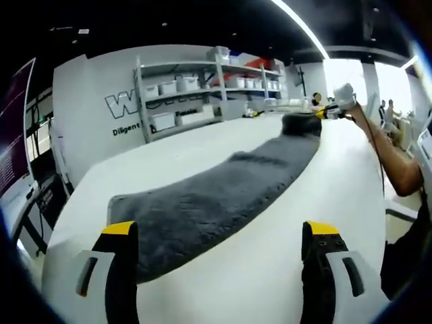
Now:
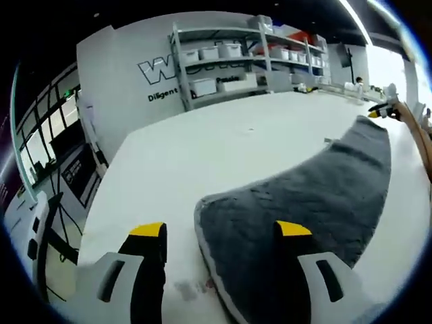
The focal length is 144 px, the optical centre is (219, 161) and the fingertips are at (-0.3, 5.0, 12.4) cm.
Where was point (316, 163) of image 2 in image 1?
[209, 172]
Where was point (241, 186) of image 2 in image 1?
[144, 190]
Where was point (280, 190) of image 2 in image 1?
[169, 190]
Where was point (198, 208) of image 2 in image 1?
[109, 206]
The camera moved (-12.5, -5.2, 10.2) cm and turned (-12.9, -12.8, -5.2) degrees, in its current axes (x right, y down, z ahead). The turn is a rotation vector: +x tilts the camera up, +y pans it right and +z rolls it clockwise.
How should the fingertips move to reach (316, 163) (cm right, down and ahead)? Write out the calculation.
Match in image 1: (209, 172)
Lens distortion: too large to triangulate
Depth by eye: about 22.0 cm
Right of the camera: about 17.8 cm
Down from the camera: about 0.3 cm
From the fingertips = (right, down, depth) - fingertips = (17.8, 0.3, 22.0) - (-0.3, 5.0, 12.4) = (18.1, -4.7, 9.6) cm
Between the fingers? no
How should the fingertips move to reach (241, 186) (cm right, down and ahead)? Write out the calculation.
Match in image 1: (144, 190)
Lens distortion: too large to triangulate
Depth by eye: about 20.8 cm
Right of the camera = (x - centre x) * depth / focal length = (241 - 219) * 20.8 / 144 = 3.2 cm
Down from the camera = (y - centre y) * depth / focal length = (186 - 161) * 20.8 / 144 = 3.6 cm
From the fingertips = (right, down, depth) - fingertips = (3.2, 3.6, 20.8) - (-0.3, 5.0, 12.4) = (3.5, -1.4, 8.4) cm
Between the fingers? no
